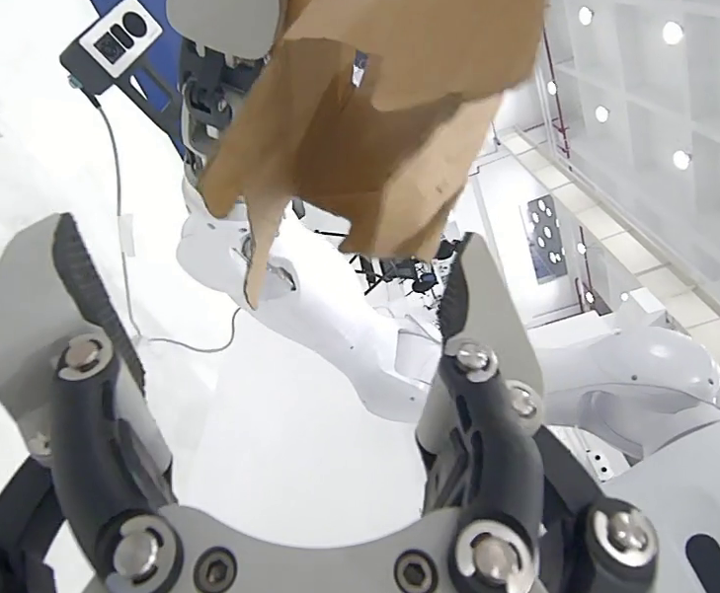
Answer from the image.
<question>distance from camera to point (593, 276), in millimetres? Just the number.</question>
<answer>7261</answer>
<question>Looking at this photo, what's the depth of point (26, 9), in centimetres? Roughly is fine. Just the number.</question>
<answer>42</answer>
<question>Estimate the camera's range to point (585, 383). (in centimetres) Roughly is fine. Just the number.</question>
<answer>55</answer>
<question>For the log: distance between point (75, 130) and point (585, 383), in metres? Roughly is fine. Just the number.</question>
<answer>0.62</answer>
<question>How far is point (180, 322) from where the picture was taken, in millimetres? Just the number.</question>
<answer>551</answer>
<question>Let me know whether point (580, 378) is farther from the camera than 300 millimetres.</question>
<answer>Yes</answer>
